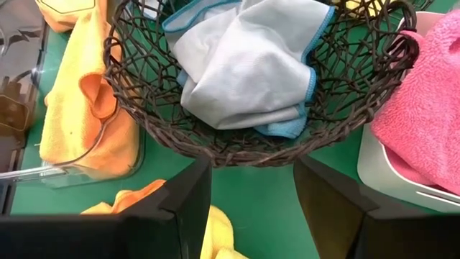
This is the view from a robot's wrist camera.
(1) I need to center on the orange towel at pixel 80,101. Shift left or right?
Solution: left
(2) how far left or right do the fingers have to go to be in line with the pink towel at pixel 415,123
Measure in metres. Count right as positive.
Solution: +0.147
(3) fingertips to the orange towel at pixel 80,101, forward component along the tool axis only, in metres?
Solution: 0.149
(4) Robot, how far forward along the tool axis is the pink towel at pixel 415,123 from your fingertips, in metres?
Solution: 0.088
